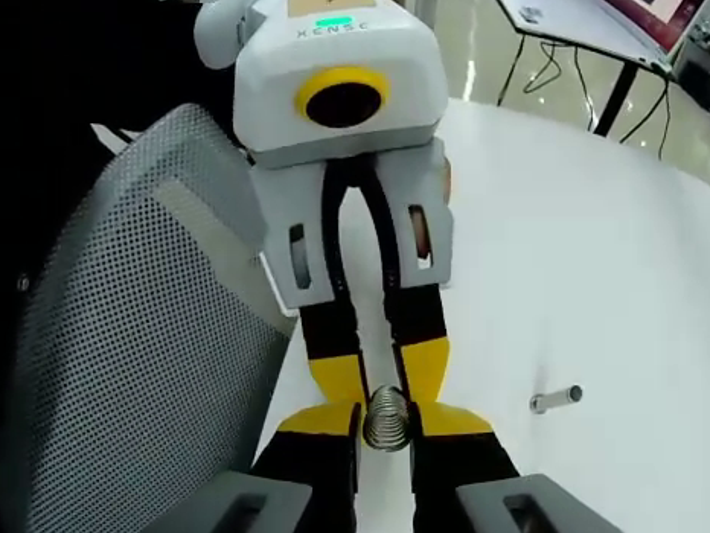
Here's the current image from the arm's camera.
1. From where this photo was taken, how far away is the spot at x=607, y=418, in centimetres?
18.8
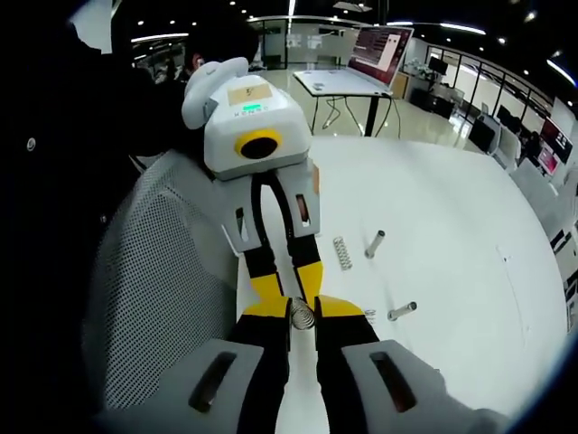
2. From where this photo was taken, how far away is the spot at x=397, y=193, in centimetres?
38.4
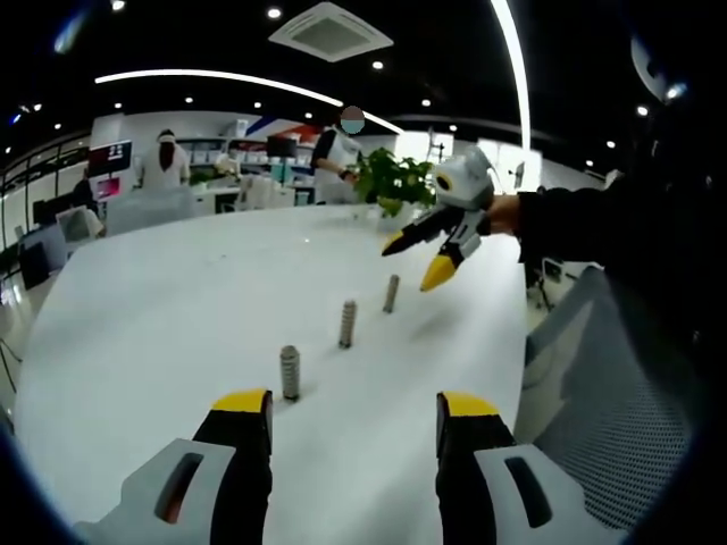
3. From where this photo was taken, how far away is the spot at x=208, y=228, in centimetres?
71.9
